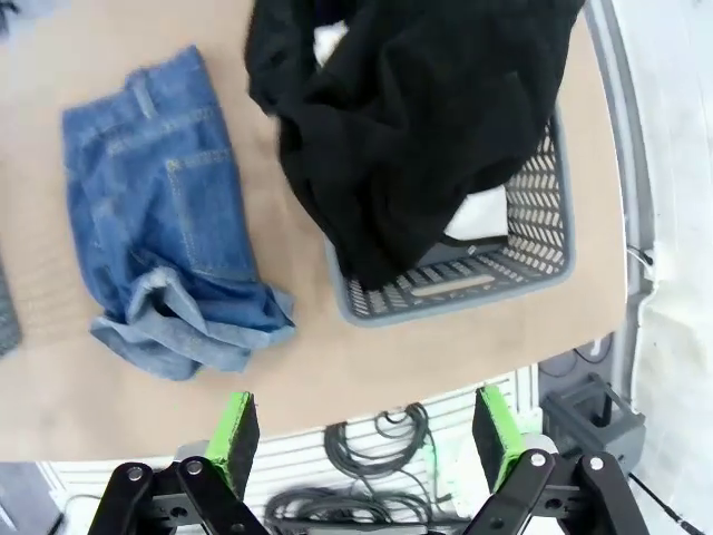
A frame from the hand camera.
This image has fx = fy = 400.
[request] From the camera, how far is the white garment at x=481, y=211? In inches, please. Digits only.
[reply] 15.5
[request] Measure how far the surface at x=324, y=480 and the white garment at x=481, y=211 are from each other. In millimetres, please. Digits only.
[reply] 554
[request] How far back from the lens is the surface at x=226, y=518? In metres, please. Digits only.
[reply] 0.075
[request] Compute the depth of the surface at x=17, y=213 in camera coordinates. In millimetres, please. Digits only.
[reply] 378
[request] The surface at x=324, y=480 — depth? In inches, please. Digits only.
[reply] 26.2
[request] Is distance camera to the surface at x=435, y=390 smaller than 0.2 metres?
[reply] no
